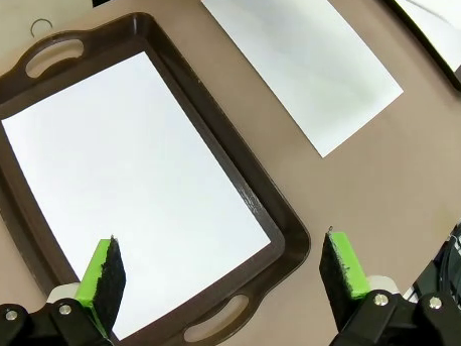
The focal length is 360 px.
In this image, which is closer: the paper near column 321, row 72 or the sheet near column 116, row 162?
the sheet
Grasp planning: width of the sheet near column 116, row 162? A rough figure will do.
roughly 211 mm
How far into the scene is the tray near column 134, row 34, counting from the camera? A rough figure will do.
roughly 486 mm
